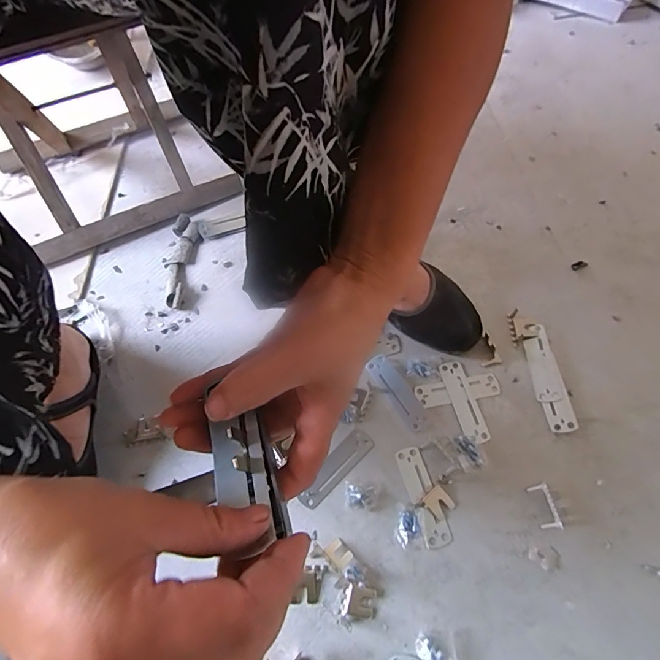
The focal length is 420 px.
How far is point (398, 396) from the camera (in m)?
0.468
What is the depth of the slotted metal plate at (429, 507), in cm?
42.5
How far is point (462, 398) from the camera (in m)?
0.469
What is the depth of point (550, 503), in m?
0.408
